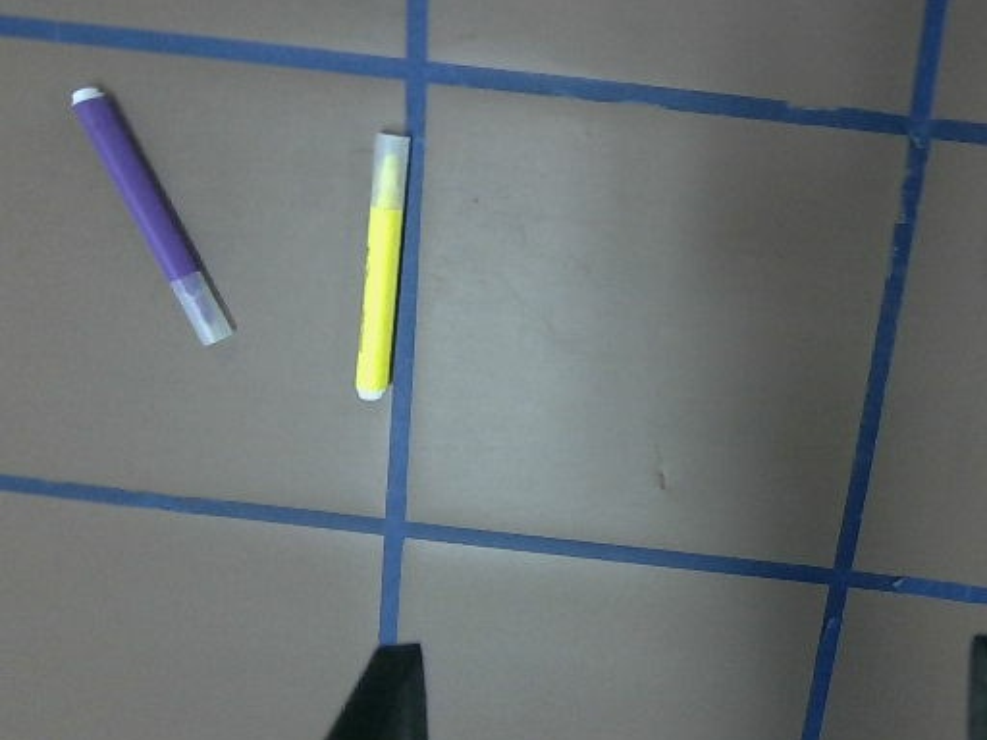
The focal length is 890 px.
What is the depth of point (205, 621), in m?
0.496
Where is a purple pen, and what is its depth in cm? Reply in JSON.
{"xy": [97, 108], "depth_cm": 41.8}
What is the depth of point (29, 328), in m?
0.455
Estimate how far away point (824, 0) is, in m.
0.412
